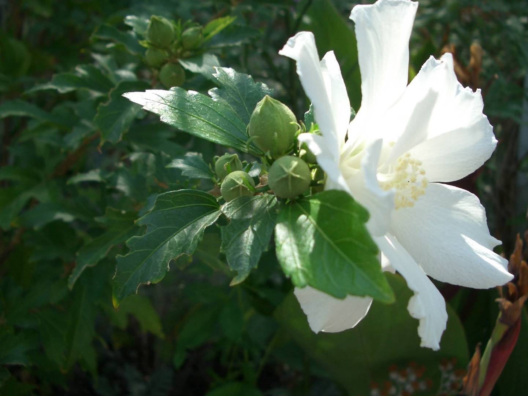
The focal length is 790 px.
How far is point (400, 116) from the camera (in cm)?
23.2
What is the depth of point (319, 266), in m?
0.198
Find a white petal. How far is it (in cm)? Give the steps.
Location: (382, 54)
Endpoints: (358, 134), (389, 0)
Size in pixels = sqrt((389 - 358)^2 + (134 - 0)^2) = 138 px
Actual size: about 4.1 cm
Depth = focal length * actual size / size in pixels = 790 * 4.1 / 138 = 23.5 cm
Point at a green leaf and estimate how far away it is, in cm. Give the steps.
Location: (196, 116)
Endpoints: (125, 93), (259, 152)
Size in pixels = sqrt((259 - 125)^2 + (152 - 93)^2) = 146 px
Actual size: about 4.4 cm
Depth = focal length * actual size / size in pixels = 790 * 4.4 / 146 = 23.8 cm
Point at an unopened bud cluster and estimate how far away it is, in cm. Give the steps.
Location: (276, 154)
Endpoints: (230, 201), (297, 125)
Size in pixels = sqrt((297 - 230)^2 + (201 - 125)^2) = 101 px
Actual size: about 2.9 cm
Depth = focal length * actual size / size in pixels = 790 * 2.9 / 101 = 22.7 cm
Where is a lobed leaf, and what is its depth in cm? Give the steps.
Location: (330, 246)
Endpoints: (285, 205), (391, 302)
Size in pixels = sqrt((391 - 285)^2 + (302 - 205)^2) = 144 px
Actual size: about 3.6 cm
Depth = focal length * actual size / size in pixels = 790 * 3.6 / 144 = 19.8 cm
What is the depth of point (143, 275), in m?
0.223
